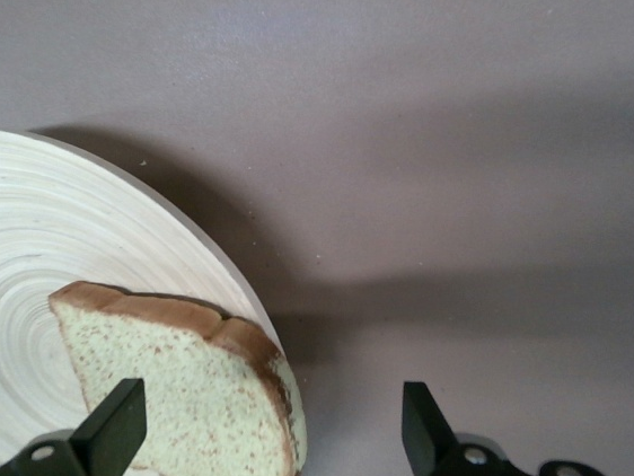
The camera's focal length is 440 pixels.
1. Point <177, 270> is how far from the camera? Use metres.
0.219 metres
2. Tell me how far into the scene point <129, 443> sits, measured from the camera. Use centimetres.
13.6 centimetres
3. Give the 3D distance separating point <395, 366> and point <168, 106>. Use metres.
0.186 metres
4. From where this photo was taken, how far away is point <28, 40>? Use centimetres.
22.5 centimetres
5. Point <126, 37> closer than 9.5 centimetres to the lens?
no
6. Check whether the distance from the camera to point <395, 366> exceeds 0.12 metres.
yes
